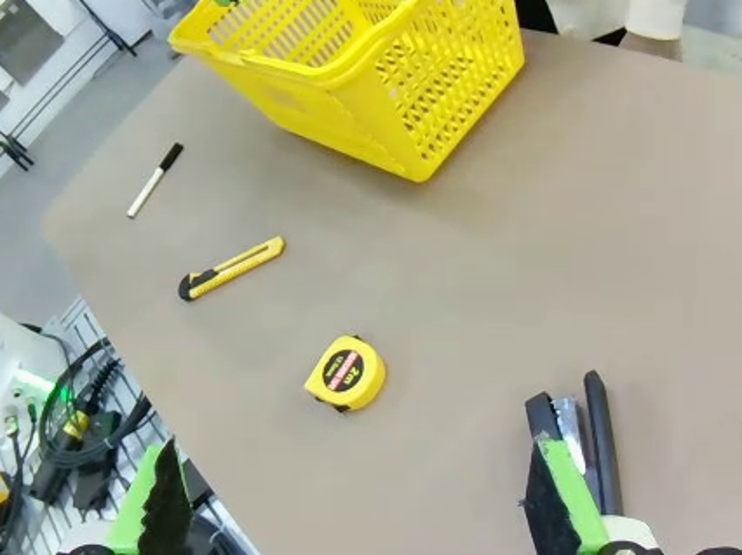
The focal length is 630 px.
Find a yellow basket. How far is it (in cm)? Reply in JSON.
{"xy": [370, 35], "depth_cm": 46.6}
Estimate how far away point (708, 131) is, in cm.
48.6
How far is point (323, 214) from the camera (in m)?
0.68
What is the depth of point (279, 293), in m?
0.65
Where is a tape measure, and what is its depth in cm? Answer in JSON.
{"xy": [345, 381], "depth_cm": 51.5}
